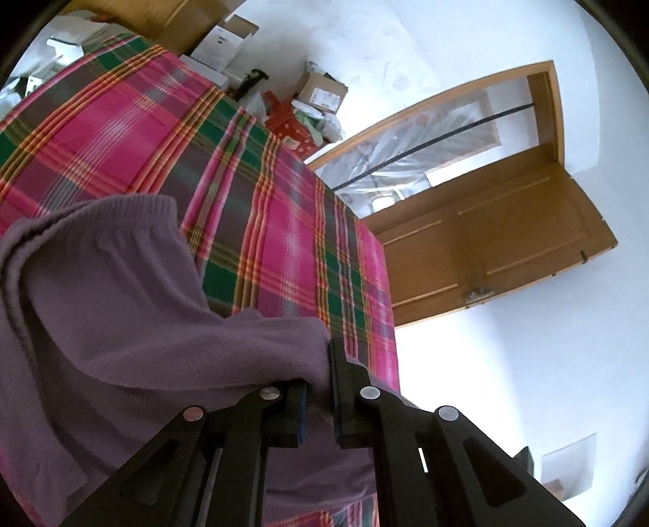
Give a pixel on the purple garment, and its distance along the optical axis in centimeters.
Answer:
[122,324], 12.3 centimeters

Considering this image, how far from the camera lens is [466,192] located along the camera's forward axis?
5.085 feet

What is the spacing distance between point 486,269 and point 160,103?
5.129 feet

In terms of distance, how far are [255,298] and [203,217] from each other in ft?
0.34

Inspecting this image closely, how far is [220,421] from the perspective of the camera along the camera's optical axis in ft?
0.21

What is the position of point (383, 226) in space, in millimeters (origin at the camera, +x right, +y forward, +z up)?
(482, 1950, 420)

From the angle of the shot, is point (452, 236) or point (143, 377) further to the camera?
point (452, 236)

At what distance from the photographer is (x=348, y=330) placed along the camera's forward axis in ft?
1.30

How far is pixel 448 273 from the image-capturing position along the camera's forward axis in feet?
4.59

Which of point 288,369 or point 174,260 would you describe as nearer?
point 288,369

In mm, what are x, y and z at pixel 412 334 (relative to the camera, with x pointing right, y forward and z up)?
(626, 1646, -392)

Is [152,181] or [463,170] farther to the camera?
[463,170]

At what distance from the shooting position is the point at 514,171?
131.9 centimetres

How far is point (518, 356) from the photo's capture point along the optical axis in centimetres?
111.0

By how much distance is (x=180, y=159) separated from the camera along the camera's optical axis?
225 millimetres

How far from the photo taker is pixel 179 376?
0.10 metres

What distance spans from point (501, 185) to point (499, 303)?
840mm

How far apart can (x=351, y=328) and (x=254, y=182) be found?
0.27 m
